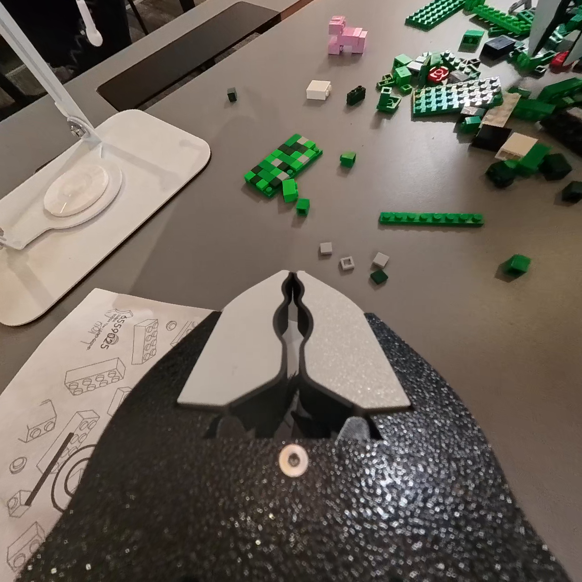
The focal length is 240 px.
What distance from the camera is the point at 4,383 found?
170 mm

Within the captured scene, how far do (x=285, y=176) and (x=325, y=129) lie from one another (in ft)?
0.229

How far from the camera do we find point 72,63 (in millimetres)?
1187

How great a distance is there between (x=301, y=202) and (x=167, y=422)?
0.536 feet

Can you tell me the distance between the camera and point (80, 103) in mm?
318

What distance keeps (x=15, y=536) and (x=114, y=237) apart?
18.5 cm

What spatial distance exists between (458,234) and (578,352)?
86 millimetres

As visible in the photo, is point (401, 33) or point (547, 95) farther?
point (401, 33)

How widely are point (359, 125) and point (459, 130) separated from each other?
0.080m

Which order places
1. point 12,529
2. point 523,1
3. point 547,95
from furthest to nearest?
point 523,1
point 547,95
point 12,529

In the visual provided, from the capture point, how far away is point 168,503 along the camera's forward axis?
4.4 centimetres

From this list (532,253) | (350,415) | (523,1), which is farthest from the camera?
(523,1)

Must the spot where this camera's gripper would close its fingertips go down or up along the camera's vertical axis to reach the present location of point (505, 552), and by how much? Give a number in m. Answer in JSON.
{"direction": "down", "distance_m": 0.051}

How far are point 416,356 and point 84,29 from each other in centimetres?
173.4

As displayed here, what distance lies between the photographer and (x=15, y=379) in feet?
0.459

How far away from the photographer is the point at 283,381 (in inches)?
2.87

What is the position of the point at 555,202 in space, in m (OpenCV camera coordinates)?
(0.174, -0.058, 0.160)

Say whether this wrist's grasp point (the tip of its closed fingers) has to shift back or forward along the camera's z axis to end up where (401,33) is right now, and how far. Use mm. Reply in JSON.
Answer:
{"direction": "forward", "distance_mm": 124}

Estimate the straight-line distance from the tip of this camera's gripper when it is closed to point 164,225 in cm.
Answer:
13.5

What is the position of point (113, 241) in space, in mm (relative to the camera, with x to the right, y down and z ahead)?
(-148, -42, 204)

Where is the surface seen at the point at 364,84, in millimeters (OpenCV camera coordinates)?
(73, -204, 242)

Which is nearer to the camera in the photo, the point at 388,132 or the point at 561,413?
the point at 561,413

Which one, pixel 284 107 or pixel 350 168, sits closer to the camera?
pixel 350 168

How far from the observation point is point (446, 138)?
7.76 inches

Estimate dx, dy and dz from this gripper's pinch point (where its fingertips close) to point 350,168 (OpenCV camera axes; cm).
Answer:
(4.8, -9.1, 5.7)

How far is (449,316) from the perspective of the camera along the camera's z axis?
5.61 inches

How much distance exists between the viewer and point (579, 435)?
0.369 feet
